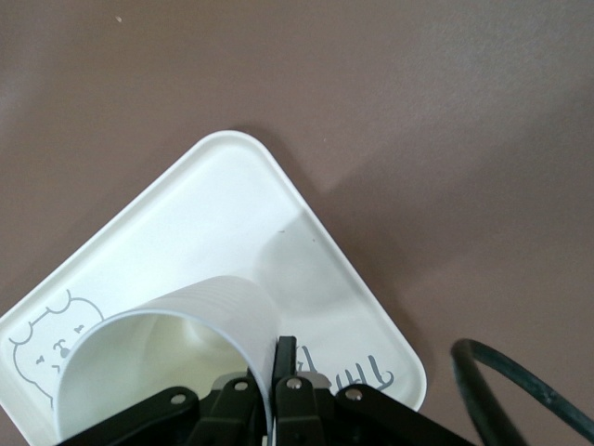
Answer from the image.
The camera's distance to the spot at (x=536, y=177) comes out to 20.3 cm.
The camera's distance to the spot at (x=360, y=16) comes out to 21.1 cm.
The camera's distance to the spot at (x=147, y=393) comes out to 15.7 cm.
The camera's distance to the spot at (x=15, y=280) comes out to 28.9 cm.
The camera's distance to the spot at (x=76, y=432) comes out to 12.3 cm.
